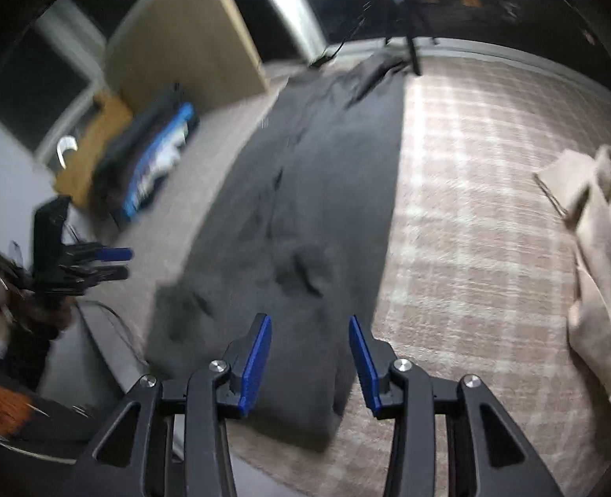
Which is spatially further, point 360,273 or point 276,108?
point 276,108

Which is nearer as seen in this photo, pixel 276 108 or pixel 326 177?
pixel 326 177

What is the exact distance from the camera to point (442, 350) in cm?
14.9

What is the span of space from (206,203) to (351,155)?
8.95 inches

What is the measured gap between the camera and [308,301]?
0.206m

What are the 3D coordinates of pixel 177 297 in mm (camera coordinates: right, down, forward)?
(-166, 62, 279)

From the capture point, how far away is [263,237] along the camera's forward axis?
0.260m

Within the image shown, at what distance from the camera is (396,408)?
6.1cm

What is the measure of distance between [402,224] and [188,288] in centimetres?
25.6

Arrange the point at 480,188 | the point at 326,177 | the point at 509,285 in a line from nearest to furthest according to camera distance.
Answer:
the point at 509,285 → the point at 480,188 → the point at 326,177

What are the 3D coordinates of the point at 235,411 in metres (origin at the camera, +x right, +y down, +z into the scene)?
(-0.022, 0.049, 0.059)

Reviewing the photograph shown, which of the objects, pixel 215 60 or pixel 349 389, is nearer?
pixel 349 389

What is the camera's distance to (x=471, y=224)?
0.180 m

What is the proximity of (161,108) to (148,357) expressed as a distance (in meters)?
0.517

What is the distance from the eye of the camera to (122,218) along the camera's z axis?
17.56 inches

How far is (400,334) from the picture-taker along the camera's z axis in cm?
16.8

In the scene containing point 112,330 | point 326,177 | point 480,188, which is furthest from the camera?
point 112,330

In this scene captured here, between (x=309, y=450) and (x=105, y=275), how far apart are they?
1.092 ft

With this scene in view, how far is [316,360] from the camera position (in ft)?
0.586

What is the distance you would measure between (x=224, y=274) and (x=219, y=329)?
62 millimetres

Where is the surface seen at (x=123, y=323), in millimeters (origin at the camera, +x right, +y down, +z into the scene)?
(-321, 127, 321)

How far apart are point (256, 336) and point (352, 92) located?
39.1 cm

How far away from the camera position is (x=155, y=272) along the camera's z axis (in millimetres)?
333
